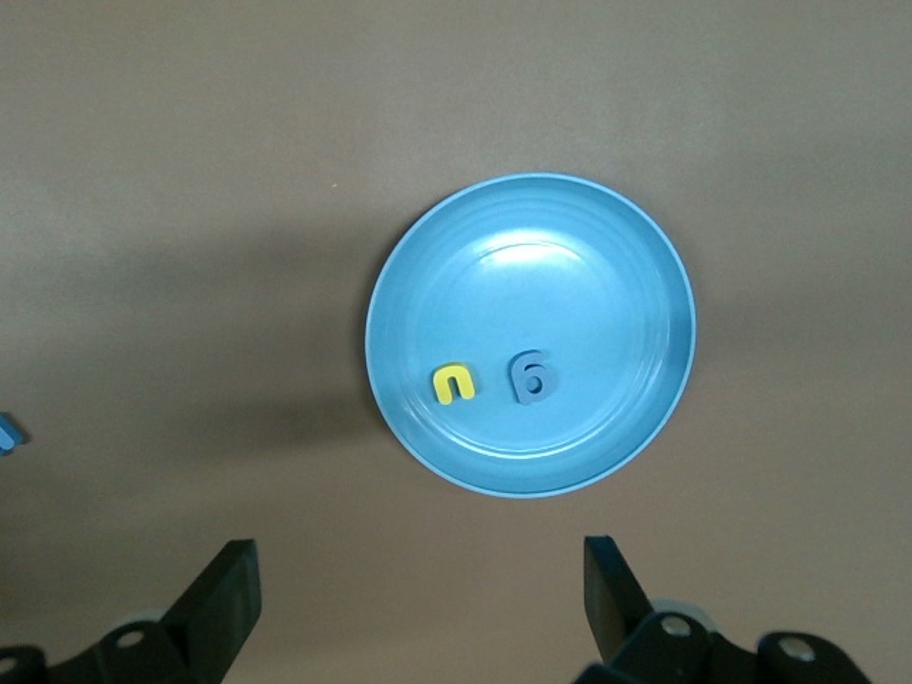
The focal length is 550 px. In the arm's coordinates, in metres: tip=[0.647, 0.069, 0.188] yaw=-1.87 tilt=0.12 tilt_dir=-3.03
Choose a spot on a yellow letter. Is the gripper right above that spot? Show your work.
Yellow letter: pixel (453, 371)
Where the gripper would land: (424, 373)
Gap right in the image ~ 0.019 m
Gap up in the image ~ 0.003 m
Image right, in the arm's axes = (cos(yaw), sin(yaw)) = (cos(-1.87), sin(-1.87)) = (-0.295, -0.956)
Image up, in the arm's axes = (-sin(yaw), cos(yaw)) = (0.956, -0.295)
Move = gap right * image right + gap up * image up = 0.019 * (-0.295, -0.956) + 0.003 * (0.956, -0.295) = (-0.003, -0.019) m
Goal = tip + move = (0.647, 0.069) + (-0.003, -0.019) = (0.644, 0.050) m
Distance to move = sqrt((-0.003)**2 + (-0.019)**2) = 0.019 m
Lined up (within 0.02 m)? 0.019 < 0.02, so yes
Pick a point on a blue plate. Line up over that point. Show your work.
Blue plate: pixel (530, 341)
Where the gripper would land: (424, 373)
Gap right in the image ~ 0.067 m
Gap up in the image ~ 0.019 m
Image right, in the arm's axes = (cos(yaw), sin(yaw)) = (cos(-1.87), sin(-1.87)) = (-0.295, -0.956)
Image up, in the arm's axes = (-sin(yaw), cos(yaw)) = (0.956, -0.295)
Move = gap right * image right + gap up * image up = 0.067 * (-0.295, -0.956) + 0.019 * (0.956, -0.295) = (-0.002, -0.070) m
Goal = tip + move = (0.647, 0.069) + (-0.002, -0.070) = (0.645, -0.001) m
Distance to move = sqrt((-0.002)**2 + (-0.070)**2) = 0.070 m
Lined up before moving (within 0.02 m)? 0.070 >= 0.02, so no
